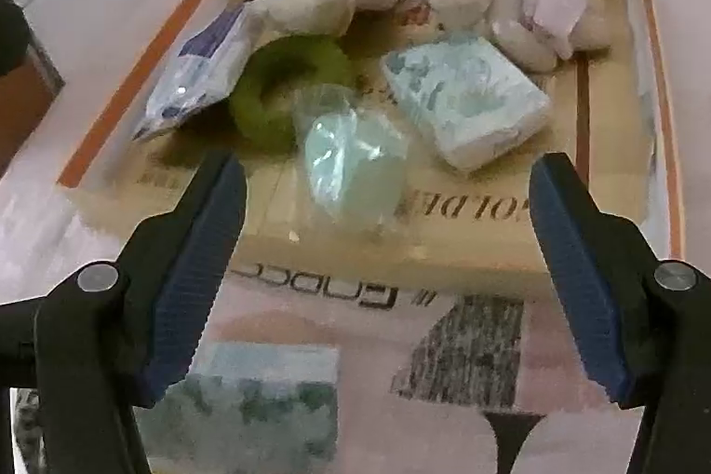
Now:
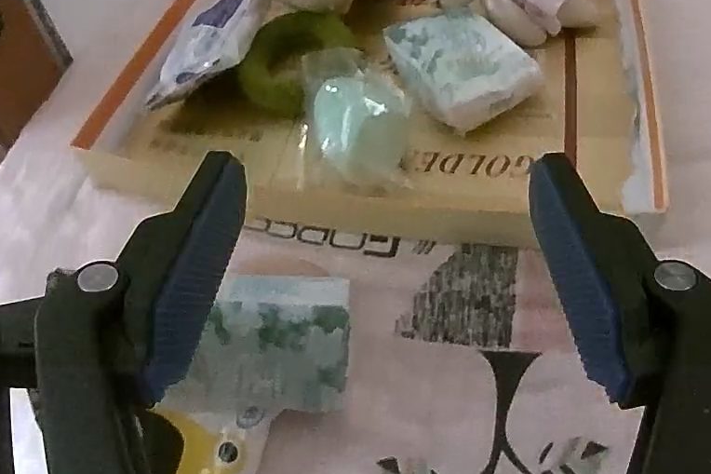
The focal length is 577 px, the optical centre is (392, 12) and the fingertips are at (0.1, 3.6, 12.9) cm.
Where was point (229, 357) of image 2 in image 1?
[212, 428]
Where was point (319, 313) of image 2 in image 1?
[304, 390]
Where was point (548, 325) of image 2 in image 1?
[554, 385]
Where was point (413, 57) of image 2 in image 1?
[413, 89]
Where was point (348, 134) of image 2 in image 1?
[341, 179]
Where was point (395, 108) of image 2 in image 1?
[392, 151]
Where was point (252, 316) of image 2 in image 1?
[233, 392]
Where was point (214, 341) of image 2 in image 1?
[195, 413]
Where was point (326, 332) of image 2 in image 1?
[311, 409]
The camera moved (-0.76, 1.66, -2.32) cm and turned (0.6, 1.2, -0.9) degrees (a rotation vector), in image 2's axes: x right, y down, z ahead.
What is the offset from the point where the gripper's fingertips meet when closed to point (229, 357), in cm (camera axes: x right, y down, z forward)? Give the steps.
Same point in image 1: (212, 428)
Lens distortion: too large to triangulate
Depth by eye ≈ 16.0 cm
Right of the camera ≈ -5.4 cm
Down from the camera ≈ 11.4 cm
From the fingertips = (right, down, depth) - fingertips = (-5.4, 11.4, 16.0) - (0.1, 3.6, 12.9) = (-5.5, 7.8, 3.1) cm
Between the fingers? no
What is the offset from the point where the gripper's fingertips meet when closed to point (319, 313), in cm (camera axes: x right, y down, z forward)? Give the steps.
Same point in image 1: (304, 390)
Lens distortion: too large to triangulate
Depth by eye ≈ 16.5 cm
Right of the camera ≈ -2.3 cm
Down from the camera ≈ 9.6 cm
From the fingertips = (right, down, depth) - fingertips = (-2.3, 9.6, 16.5) - (0.1, 3.6, 12.9) = (-2.4, 6.0, 3.6) cm
Between the fingers? no
